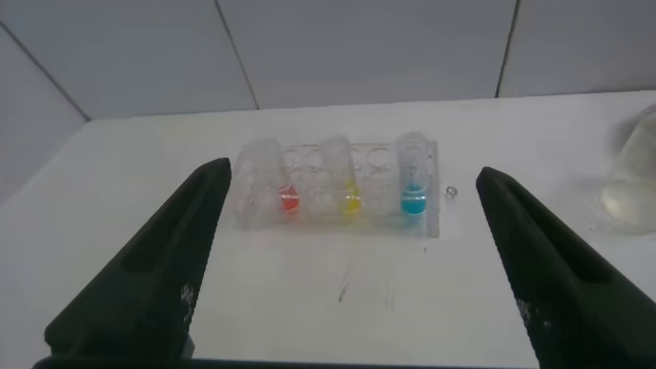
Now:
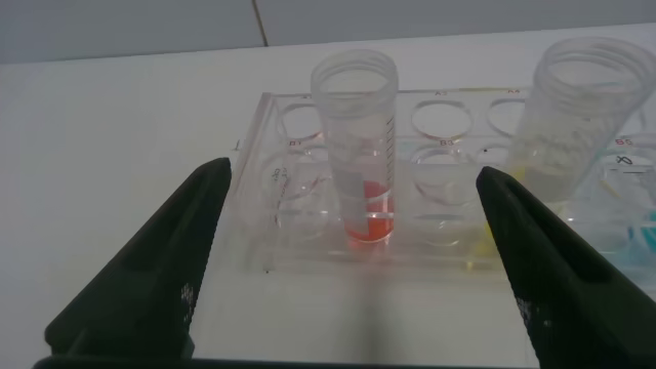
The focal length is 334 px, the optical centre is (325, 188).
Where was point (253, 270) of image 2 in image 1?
[238, 229]
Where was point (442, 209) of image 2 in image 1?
[329, 200]
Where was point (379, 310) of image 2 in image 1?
[292, 244]
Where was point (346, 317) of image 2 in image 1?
[277, 248]
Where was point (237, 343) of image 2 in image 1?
[228, 259]
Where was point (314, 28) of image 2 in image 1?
[283, 99]
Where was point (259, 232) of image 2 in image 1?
[242, 212]
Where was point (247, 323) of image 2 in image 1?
[233, 251]
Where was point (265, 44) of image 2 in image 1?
[257, 108]
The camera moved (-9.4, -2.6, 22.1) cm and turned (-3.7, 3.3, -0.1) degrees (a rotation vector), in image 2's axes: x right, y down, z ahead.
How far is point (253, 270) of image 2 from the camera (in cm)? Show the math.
In image 1: (238, 229)
Lens distortion: small
Without the rotation = (238, 229) rotated by (3.7, -3.3, 0.1) degrees = (218, 208)
Disparity in y = 208 − 270 = -62 px
Pixels from centre = 208 − 188 = 20 px
Depth = (focal length × move down − pixels from centre × move ahead) / disparity = (334 × (-2.6) − 20 × 22.1) / (-62) = (-868.4 − 442) / (-62) = -1310.4 / (-62) = 21.1 cm
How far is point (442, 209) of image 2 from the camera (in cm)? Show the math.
In image 1: (329, 200)
Lens distortion: small
Without the rotation = (329, 200) rotated by (3.7, -3.3, 0.1) degrees = (310, 178)
Disparity in x = 310 − 442 = -132 px
Pixels from centre = 310 − 325 = -15 px
Depth = (focal length × move right − pixels from centre × move ahead) / disparity = (334 × (-9.4) − (-15) × 22.1) / (-132) = (-3139.6 − (-331.5)) / (-132) = -2808.1 / (-132) = 21.3 cm
